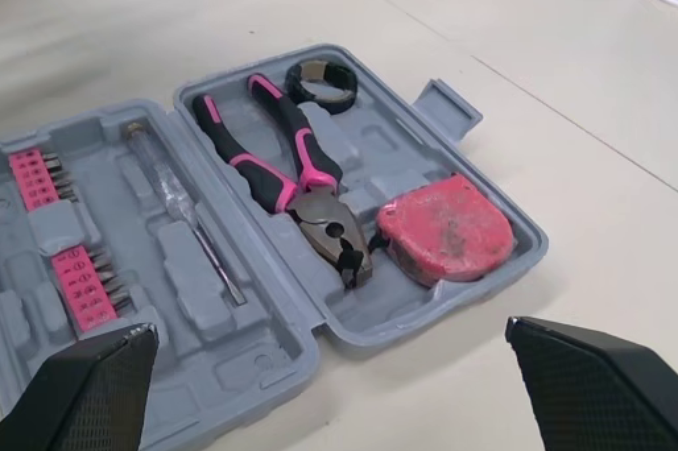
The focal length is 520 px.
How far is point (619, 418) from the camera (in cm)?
6.9
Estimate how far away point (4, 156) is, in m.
0.28
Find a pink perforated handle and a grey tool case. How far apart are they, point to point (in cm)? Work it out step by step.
Pink perforated handle: at (87, 300), depth ≈ 22.6 cm
Grey tool case: at (231, 360), depth ≈ 21.8 cm
Offset across the image ≈ 6.8 cm
Depth offset = 22.6 - 21.8 = 0.8 cm
Total distance = sqrt(offset across the image^2 + depth offset^2) = sqrt(6.8^2 + 0.8^2) = 6.8 cm
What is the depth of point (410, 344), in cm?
23.4
